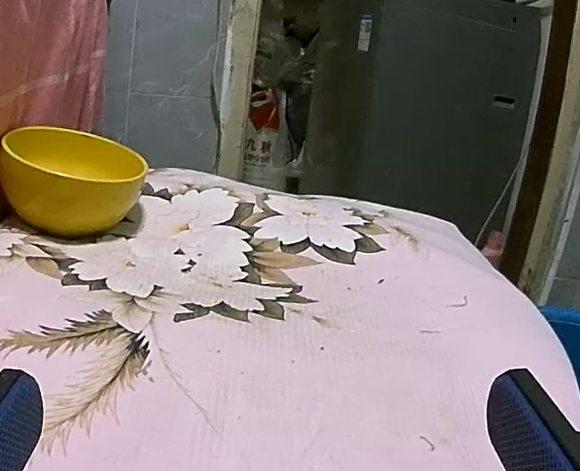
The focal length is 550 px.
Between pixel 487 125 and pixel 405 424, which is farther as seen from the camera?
pixel 487 125

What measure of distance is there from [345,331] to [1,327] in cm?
22.5

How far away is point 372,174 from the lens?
1386 mm

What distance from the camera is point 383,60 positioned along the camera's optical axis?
1276mm

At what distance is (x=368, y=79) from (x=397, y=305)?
3.348ft

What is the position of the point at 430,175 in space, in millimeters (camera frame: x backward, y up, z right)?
(-1419, 157, 375)

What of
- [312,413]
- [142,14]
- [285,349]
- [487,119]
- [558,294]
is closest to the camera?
[312,413]

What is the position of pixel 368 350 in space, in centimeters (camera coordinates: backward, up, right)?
(-35.0, -7.5, 5.1)

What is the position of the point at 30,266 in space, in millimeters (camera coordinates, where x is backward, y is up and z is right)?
(-372, -24, -191)

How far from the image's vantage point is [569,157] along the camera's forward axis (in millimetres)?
1059

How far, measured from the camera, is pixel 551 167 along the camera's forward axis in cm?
109.6

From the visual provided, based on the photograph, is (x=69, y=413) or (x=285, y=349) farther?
(x=285, y=349)

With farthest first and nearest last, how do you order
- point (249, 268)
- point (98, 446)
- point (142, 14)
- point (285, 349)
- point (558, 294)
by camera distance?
point (558, 294)
point (142, 14)
point (249, 268)
point (285, 349)
point (98, 446)

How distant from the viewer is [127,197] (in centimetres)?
45.1

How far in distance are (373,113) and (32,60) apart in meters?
0.983

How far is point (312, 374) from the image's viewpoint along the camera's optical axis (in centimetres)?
31.6

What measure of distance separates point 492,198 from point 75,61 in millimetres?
1217

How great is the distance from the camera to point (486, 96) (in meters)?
1.371

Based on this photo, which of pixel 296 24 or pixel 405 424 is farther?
pixel 296 24

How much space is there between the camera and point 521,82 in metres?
1.381

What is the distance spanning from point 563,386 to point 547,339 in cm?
6.0

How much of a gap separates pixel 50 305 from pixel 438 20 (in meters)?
1.227

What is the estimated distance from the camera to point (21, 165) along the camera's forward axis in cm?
39.8
